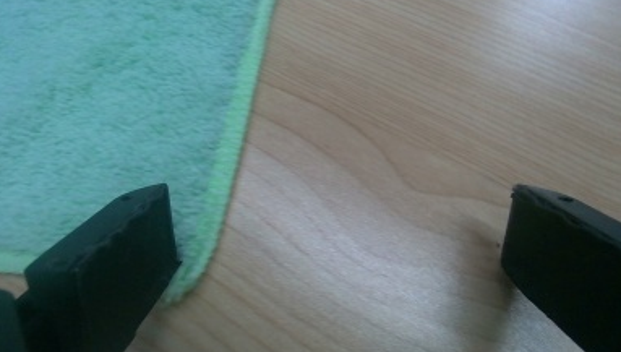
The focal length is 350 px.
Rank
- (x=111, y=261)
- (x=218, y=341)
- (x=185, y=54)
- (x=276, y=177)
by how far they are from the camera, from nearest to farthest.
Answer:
(x=111, y=261) < (x=218, y=341) < (x=276, y=177) < (x=185, y=54)

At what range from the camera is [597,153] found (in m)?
0.117

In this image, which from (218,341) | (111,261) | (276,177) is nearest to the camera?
(111,261)

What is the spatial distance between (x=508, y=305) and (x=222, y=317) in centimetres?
7.7

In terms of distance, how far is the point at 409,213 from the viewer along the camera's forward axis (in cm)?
10.7

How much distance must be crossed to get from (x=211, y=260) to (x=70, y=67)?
0.095m

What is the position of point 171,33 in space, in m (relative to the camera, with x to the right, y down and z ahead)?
(-0.055, -0.056, 0.138)

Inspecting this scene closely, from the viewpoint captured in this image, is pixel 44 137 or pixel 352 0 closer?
pixel 44 137

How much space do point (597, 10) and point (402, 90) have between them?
9.4 centimetres

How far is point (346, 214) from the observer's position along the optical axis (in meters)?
0.106

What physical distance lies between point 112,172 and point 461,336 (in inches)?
4.43

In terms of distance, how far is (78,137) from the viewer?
0.117 meters

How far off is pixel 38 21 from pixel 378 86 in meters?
0.139

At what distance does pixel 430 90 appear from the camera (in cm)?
12.7

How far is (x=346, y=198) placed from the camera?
0.355 ft

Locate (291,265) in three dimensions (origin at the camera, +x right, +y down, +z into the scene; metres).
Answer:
(-0.005, 0.025, 0.099)

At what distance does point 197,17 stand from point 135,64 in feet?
0.105

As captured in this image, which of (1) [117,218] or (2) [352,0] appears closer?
(1) [117,218]

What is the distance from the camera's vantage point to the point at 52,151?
114 mm

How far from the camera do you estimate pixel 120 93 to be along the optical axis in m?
0.125

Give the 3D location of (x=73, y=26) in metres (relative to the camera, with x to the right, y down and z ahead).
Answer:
(-0.095, -0.060, 0.139)

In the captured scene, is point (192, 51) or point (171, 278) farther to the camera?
point (192, 51)

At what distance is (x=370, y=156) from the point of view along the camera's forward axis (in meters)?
0.115
